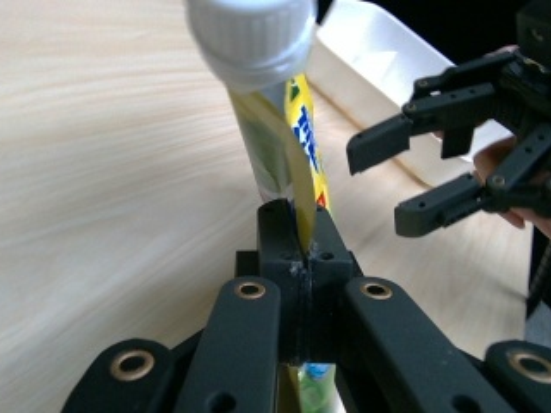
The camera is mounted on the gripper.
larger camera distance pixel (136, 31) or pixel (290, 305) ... Pixel (136, 31)
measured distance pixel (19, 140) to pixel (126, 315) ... 0.120 metres
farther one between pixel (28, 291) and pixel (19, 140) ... Pixel (19, 140)
